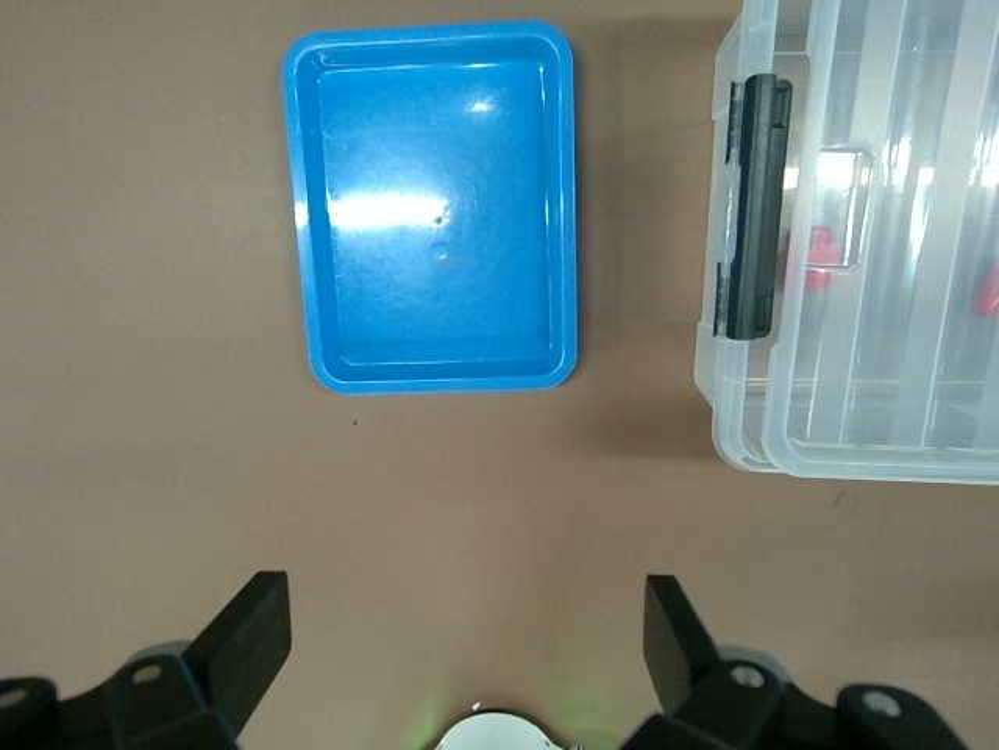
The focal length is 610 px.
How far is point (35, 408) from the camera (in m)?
0.646
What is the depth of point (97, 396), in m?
0.641
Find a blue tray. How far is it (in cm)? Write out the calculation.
Position in the image: (431, 147)
Endpoints: (295, 216), (573, 203)
Size in pixels = sqrt((573 - 295)^2 + (216 - 203)^2) = 278 px
Actual size: about 26.2 cm
Depth = focal length * actual size / size in pixels = 610 * 26.2 / 278 = 57.5 cm
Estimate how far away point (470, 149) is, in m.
0.577
